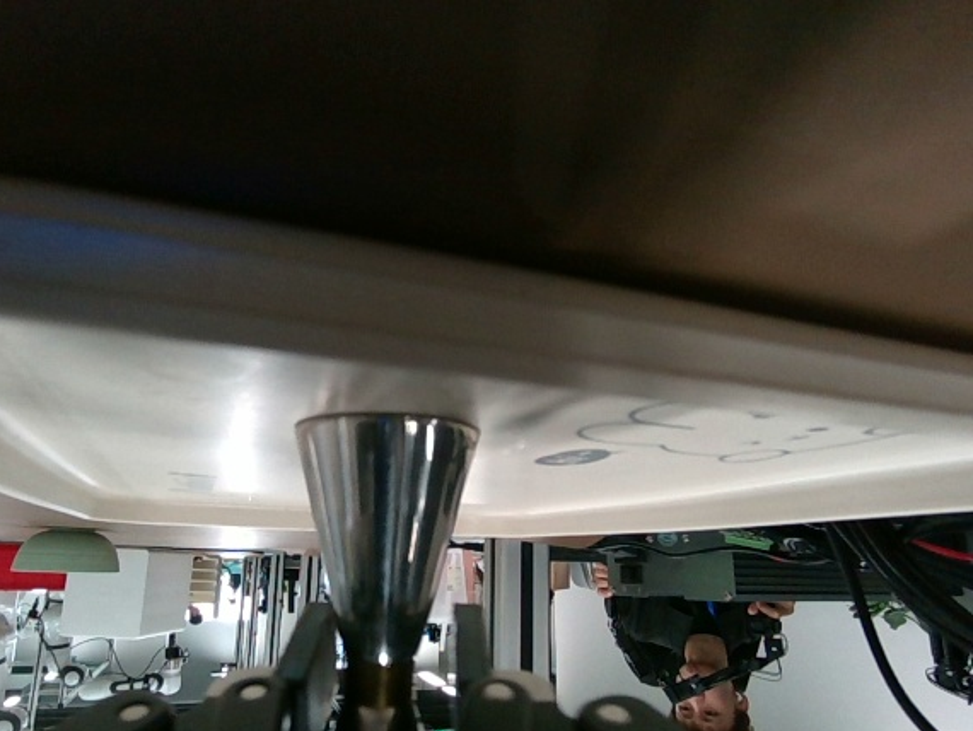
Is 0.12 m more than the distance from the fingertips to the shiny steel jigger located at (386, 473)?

Yes.

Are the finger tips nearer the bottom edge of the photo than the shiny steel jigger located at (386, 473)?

Yes.

